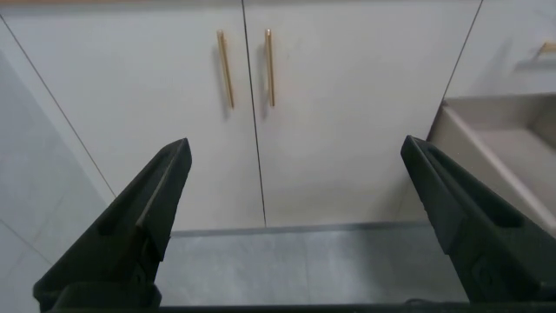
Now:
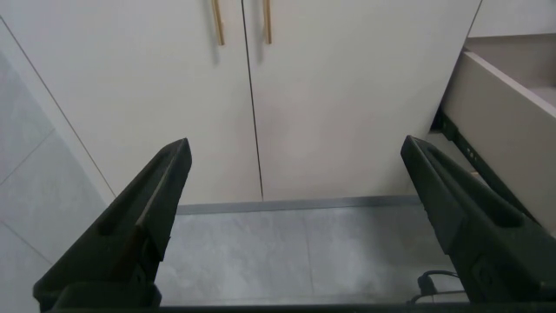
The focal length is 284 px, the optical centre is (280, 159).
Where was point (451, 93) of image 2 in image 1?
[434, 139]
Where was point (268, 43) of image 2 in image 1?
[272, 103]
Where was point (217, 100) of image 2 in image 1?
[226, 146]
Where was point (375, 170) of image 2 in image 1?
[368, 201]
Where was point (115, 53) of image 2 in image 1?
[138, 110]
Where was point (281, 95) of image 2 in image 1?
[282, 142]
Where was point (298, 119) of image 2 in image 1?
[298, 161]
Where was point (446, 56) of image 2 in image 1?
[429, 111]
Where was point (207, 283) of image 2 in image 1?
[215, 302]
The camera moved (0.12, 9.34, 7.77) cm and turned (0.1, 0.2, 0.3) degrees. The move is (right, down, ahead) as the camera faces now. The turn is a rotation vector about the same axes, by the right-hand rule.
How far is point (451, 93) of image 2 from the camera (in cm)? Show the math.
In image 1: (434, 139)
Lens distortion: small
Without the rotation = (434, 139) rotated by (-0.1, -0.2, -0.3) degrees = (433, 139)
Disparity in y = 139 - 93 = 46 px
Pixels from centre = 139 - 159 = -20 px
Depth = (focal length · move down - pixels from centre · move ahead) / disparity = (284 · 9.34 - (-20) · 7.77) / 46 = (2652.56 - (-155.4)) / 46 = 2807.96 / 46 = 61.0 cm
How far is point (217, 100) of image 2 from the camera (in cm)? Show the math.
In image 1: (226, 146)
Lens distortion: small
Without the rotation = (226, 146) rotated by (-0.1, -0.2, -0.3) degrees = (225, 147)
Disparity in y = 147 - 100 = 47 px
Pixels from centre = 147 - 159 = -12 px
Depth = (focal length · move down - pixels from centre · move ahead) / disparity = (284 · 9.34 - (-12) · 7.77) / 47 = (2652.56 - (-93.24)) / 47 = 2745.8 / 47 = 58.4 cm
